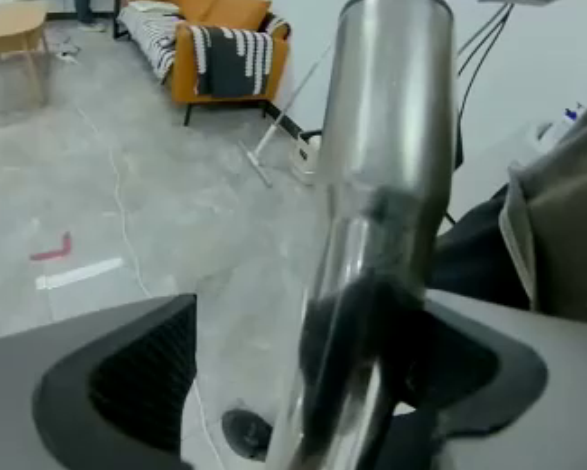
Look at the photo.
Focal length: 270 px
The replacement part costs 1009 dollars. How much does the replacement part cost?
The replacement part costs 1009 dollars.
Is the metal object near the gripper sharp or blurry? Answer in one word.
Blurry
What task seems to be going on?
Handling a shiny metal cylindrical object
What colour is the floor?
The floor is grey.
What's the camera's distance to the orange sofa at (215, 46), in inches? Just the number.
41.6
